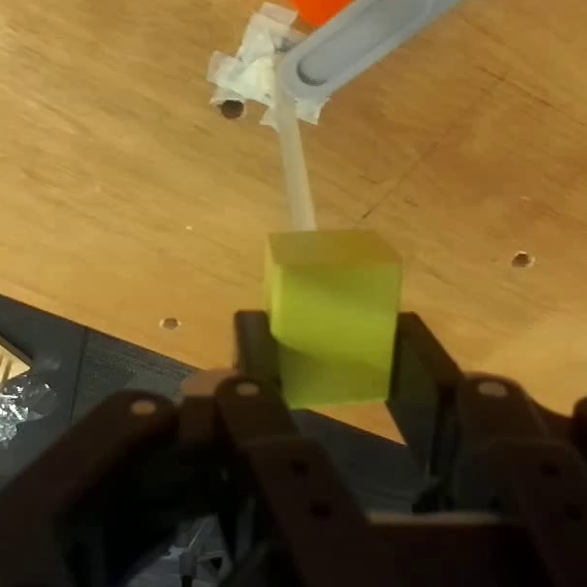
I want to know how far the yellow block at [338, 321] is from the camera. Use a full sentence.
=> The z-distance from the camera to the yellow block at [338, 321] is 152 millimeters.
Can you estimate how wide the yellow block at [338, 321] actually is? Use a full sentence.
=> The yellow block at [338, 321] measures 28 millimeters across.
